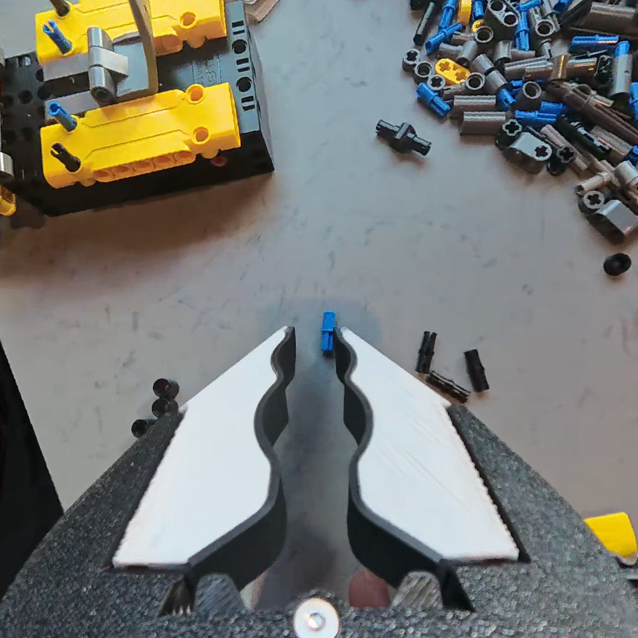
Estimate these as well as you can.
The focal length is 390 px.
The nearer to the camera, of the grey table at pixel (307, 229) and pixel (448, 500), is pixel (448, 500).
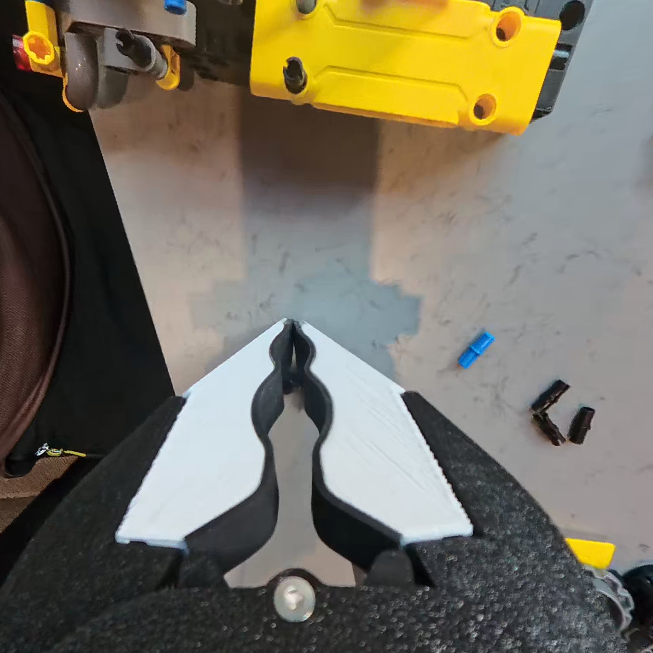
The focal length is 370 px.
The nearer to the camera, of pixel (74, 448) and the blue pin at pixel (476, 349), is the blue pin at pixel (476, 349).
